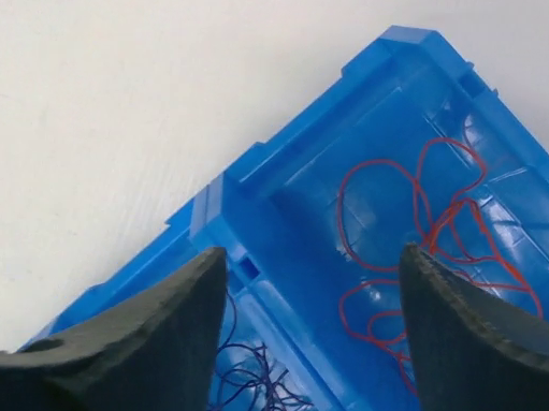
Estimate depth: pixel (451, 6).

31.9cm.

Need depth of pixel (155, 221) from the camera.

38.1cm.

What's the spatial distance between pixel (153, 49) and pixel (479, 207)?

28.2cm.

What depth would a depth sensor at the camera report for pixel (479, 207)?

30.7cm.

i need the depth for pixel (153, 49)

38.5cm.

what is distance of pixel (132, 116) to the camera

38.8cm.

